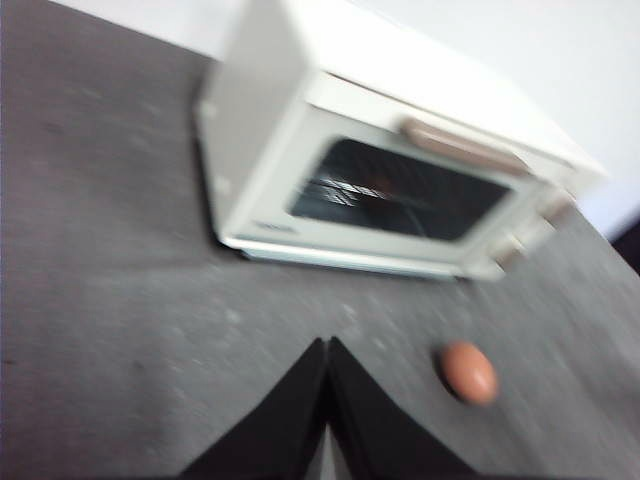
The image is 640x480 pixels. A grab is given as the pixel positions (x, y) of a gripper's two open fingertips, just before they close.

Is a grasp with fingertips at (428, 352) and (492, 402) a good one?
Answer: Yes

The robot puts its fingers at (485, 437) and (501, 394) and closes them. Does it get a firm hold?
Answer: No

